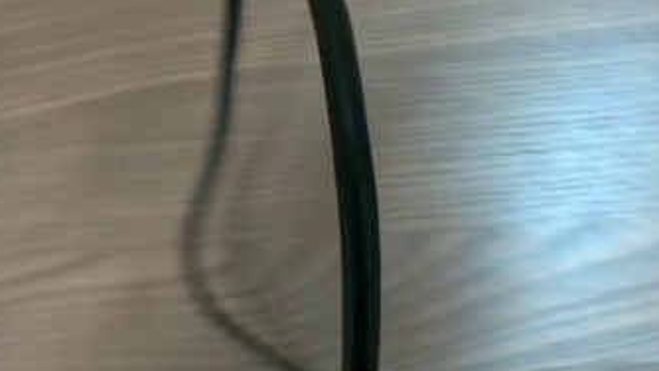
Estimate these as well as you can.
**How far into the scene is the spot at (279, 241), counting from the camera? Give it in inches. Digits only.**
13.2

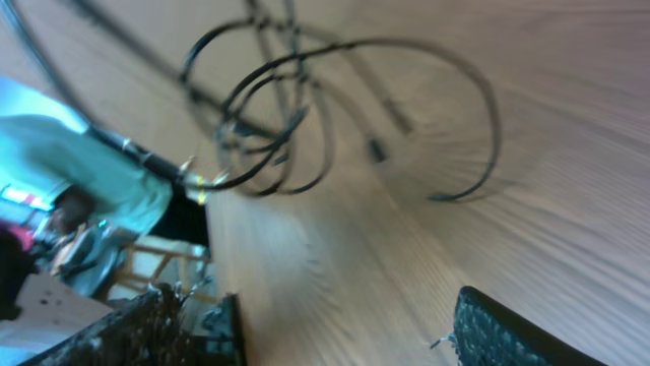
**How far into the scene is the spot at (441, 318), counting from the camera? Give it in inches. Digits only.**
14.3

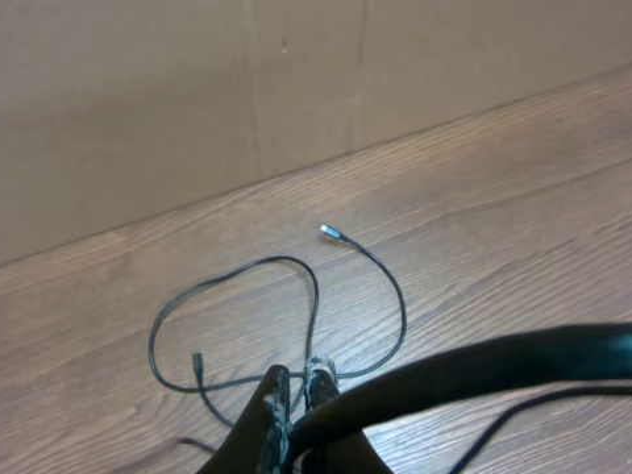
**How far into the scene is the spot at (612, 414), counting from the camera? Give it in inches. Digits only.**
20.3

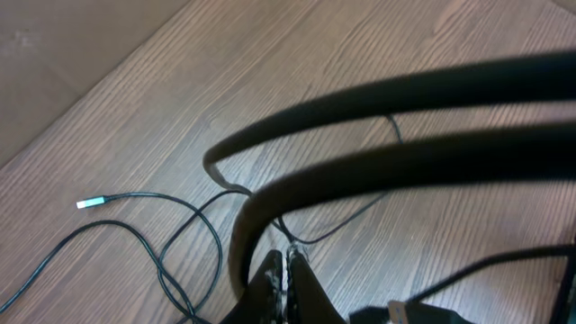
**How far into the scene is the spot at (163, 216), counting from the camera? Give it in inches. Digits only.**
15.6

